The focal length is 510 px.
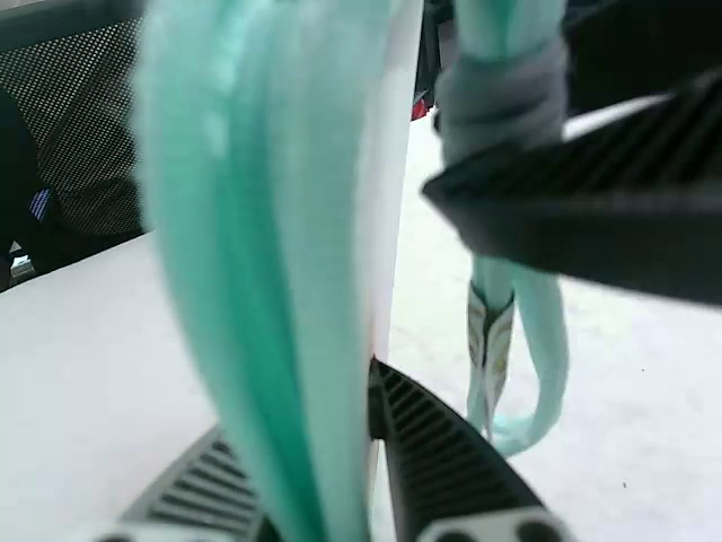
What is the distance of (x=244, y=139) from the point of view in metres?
0.074

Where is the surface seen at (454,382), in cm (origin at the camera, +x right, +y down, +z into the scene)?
(4.8, 5.6, 26.3)

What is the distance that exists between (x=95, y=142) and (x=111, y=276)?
222mm

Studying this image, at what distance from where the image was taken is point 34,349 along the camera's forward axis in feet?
1.227

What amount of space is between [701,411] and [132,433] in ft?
0.940

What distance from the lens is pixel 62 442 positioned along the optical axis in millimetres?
300

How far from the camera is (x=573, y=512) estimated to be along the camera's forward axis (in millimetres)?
204

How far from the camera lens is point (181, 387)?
30.7cm

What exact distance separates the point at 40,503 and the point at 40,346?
14.0 centimetres

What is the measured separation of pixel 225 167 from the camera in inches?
2.94

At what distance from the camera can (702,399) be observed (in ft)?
0.728

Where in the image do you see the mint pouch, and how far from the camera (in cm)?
[272,226], 7.7 cm

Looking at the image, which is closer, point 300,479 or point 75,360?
point 300,479

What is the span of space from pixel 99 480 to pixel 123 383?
67 mm

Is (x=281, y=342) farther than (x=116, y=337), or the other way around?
(x=116, y=337)

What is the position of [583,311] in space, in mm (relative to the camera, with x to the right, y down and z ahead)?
(119, 20, 275)

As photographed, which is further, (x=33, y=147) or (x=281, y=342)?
(x=33, y=147)

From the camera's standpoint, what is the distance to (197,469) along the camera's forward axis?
9.2cm
